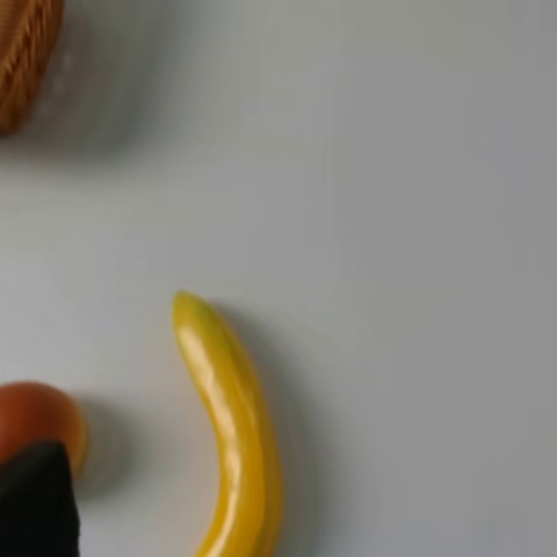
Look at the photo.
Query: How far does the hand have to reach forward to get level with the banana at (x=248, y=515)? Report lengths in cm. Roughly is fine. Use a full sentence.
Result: Only counting the approach direction, the banana at (x=248, y=515) is forward of the fingertip plane by 19 cm.
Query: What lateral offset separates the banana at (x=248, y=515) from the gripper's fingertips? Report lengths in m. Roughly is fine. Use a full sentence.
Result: To be in line with the banana at (x=248, y=515), the fingertips should slide 0.04 m left.
